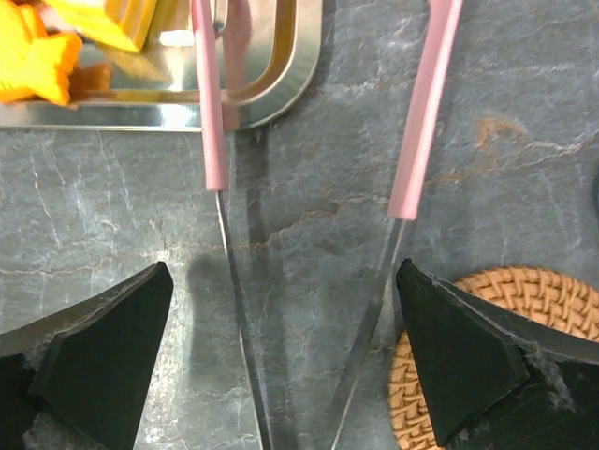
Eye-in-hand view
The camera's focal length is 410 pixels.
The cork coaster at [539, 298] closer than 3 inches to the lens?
no
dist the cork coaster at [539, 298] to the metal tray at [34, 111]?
approx. 8.4 inches
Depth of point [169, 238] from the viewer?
approx. 6.6 inches
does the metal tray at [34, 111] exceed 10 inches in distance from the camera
no
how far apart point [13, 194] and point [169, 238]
approx. 2.9 inches
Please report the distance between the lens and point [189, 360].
approx. 6.5 inches
